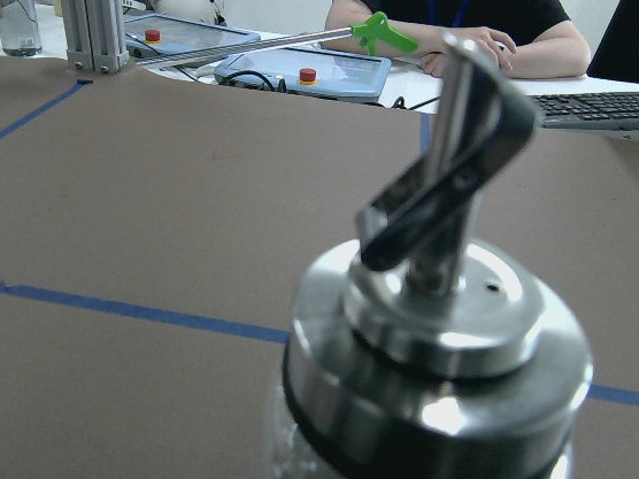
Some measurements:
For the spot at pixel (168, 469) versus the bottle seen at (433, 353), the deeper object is the spot at pixel (168, 469).
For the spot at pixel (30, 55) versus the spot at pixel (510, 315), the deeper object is the spot at pixel (30, 55).
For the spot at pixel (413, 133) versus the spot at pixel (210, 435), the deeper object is the spot at pixel (413, 133).
